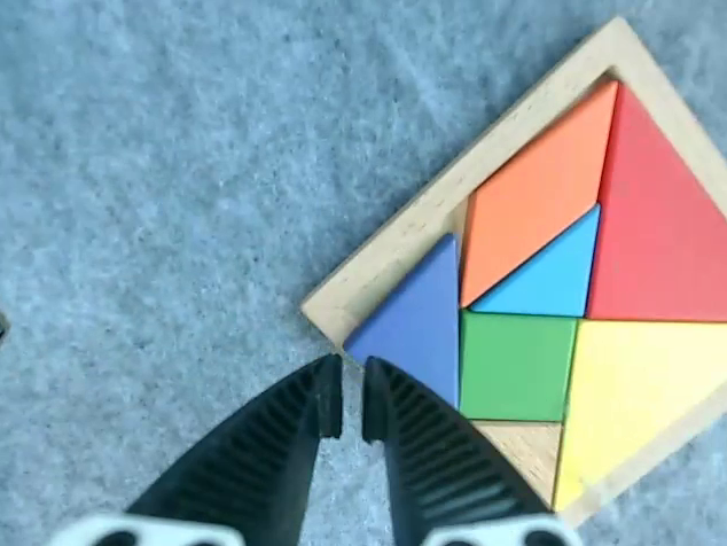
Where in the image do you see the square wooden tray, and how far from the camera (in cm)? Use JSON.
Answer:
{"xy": [374, 266], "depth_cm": 15.1}

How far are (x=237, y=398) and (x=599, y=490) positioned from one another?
0.122 meters

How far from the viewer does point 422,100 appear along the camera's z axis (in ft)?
0.486

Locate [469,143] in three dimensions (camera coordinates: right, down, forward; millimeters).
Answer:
(31, -38, 151)

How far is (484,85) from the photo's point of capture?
14.7cm

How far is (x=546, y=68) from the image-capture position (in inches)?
5.76

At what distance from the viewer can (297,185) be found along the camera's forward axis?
0.153 metres

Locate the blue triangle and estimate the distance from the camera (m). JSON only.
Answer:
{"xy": [421, 325], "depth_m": 0.152}

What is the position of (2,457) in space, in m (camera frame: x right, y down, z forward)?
(-0.118, 0.061, 0.172)

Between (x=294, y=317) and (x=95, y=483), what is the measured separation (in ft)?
0.290

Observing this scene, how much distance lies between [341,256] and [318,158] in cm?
3.0

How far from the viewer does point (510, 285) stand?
15.1cm

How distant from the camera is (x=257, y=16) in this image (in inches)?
5.61

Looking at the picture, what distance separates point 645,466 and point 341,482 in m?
0.100

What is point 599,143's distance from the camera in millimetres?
143

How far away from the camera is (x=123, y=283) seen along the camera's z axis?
15.9 centimetres
